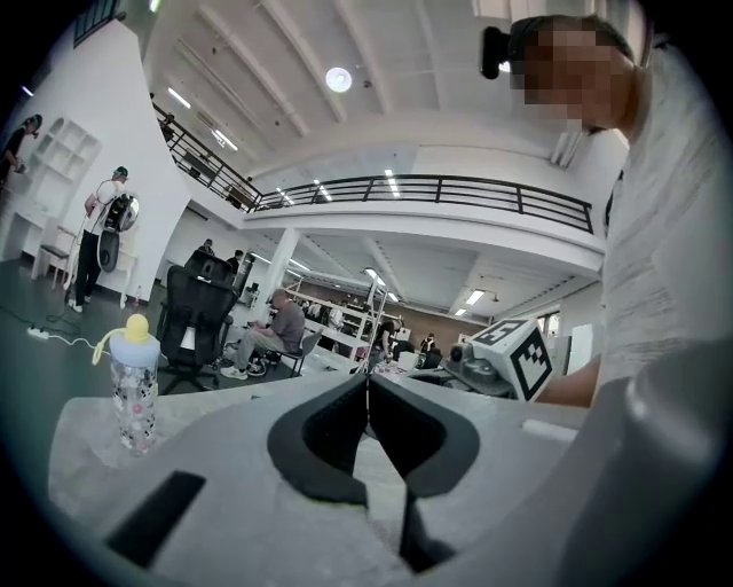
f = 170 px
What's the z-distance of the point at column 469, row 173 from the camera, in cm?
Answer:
254.7 cm.
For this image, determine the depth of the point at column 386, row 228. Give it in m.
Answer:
2.528 m.
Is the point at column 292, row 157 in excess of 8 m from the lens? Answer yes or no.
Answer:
No.
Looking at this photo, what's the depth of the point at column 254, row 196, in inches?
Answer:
182.3 in.
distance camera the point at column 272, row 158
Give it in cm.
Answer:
525.3 cm.
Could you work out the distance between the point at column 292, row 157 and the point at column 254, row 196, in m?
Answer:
1.805 m.
